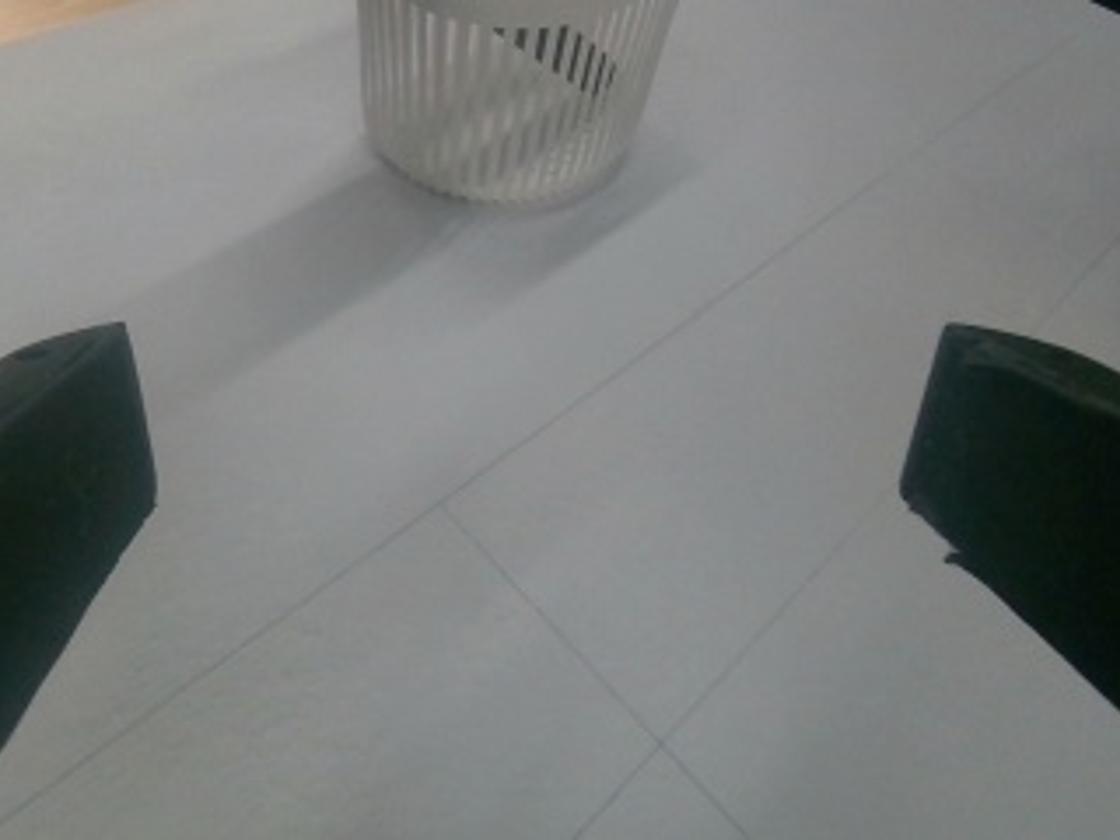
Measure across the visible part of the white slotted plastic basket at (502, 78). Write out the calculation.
Real size ≈ 10.9 cm
Edges: (365, 101), (642, 101)
Size in pixels = 642 - 365 = 277 px
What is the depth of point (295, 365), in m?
0.259
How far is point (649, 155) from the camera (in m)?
0.344
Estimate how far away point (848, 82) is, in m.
0.397
